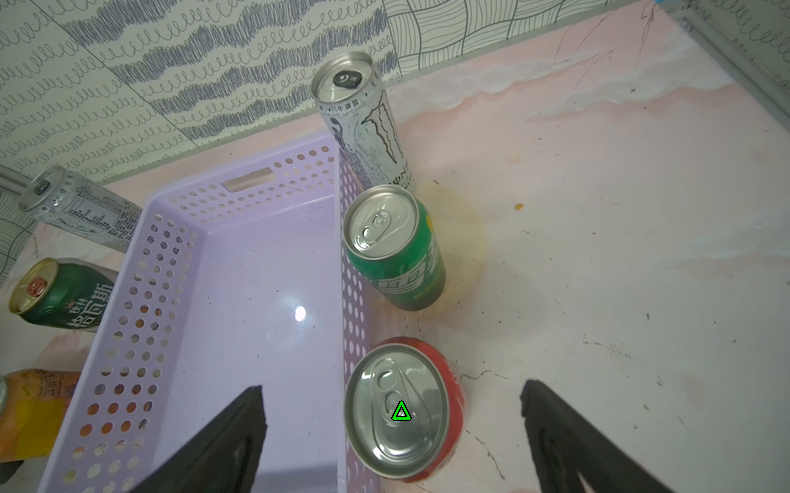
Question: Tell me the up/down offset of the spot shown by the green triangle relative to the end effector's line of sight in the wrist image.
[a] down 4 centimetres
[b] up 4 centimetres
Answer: [a] down 4 centimetres

